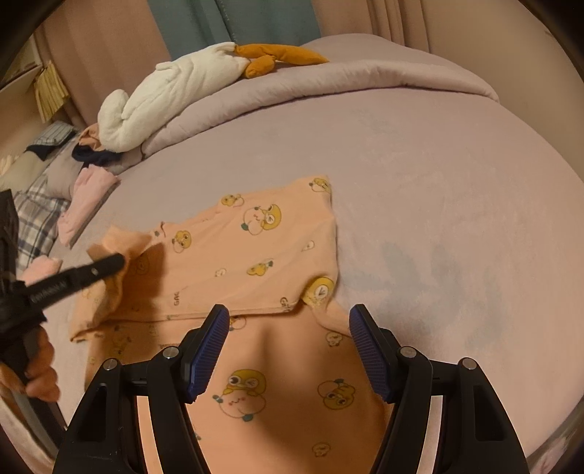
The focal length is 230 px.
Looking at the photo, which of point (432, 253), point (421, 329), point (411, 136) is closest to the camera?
point (421, 329)

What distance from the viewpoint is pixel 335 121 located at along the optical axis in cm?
34.5

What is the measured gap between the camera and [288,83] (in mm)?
413

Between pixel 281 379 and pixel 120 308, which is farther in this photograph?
pixel 120 308

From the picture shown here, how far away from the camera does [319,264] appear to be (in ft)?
0.548

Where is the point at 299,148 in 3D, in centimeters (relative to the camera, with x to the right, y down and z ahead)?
(1.2, -15.6, 31.8)

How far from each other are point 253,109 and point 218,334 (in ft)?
1.744

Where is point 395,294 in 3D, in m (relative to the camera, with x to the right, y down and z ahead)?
(0.083, 0.035, 0.163)

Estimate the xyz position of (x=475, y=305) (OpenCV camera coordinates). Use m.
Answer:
(0.151, 0.045, 0.135)

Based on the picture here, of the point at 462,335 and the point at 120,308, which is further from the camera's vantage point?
the point at 120,308

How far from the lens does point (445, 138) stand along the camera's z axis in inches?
10.22

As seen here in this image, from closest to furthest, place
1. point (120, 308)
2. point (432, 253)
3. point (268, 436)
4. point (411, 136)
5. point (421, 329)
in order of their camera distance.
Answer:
point (268, 436) < point (421, 329) < point (432, 253) < point (120, 308) < point (411, 136)

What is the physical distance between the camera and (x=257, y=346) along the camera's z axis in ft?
0.542

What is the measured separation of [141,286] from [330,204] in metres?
0.242

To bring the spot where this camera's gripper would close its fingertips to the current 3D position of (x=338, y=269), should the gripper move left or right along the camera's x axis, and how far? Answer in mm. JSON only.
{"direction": "right", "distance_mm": 39}

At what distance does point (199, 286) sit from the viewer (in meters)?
0.201

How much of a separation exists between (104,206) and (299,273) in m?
0.609

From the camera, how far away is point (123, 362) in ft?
0.577

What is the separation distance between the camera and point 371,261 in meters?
0.186

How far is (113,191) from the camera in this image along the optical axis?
48.1 cm

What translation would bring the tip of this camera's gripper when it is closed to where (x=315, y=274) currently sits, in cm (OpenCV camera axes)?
(1.6, -2.0, 3.2)

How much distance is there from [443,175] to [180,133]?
60.1 cm

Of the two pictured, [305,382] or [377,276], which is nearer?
[305,382]

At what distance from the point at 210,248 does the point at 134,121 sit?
518mm

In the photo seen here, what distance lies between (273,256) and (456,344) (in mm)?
173

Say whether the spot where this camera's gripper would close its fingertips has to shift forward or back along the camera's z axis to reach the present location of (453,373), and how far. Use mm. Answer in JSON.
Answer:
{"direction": "back", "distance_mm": 69}

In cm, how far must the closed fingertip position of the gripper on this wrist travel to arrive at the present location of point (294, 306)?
2.9
